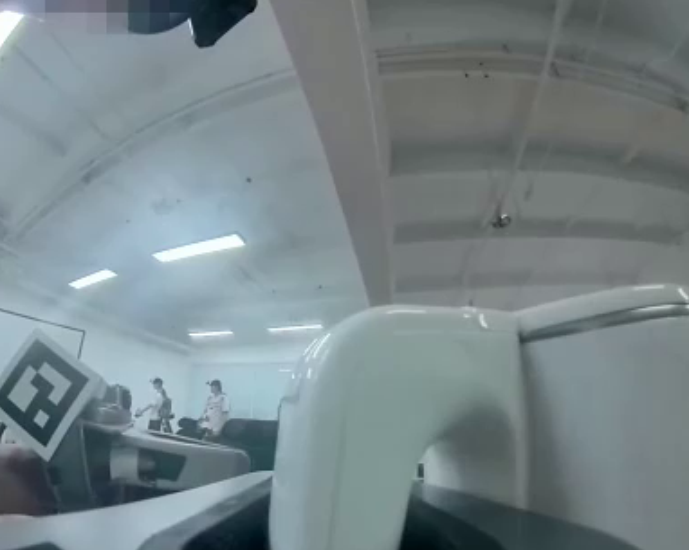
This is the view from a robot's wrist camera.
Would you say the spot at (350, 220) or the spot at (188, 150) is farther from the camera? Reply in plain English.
The spot at (188, 150).
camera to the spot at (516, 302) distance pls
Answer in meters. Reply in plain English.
Approximately 5.2 m.
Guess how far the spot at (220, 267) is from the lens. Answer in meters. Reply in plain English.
Looks like 4.0 m.
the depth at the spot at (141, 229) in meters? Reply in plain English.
It's 3.2 m away.
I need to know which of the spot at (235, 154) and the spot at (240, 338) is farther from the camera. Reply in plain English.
The more distant is the spot at (240, 338).
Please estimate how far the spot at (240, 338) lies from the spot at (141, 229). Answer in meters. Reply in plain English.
3.2 m
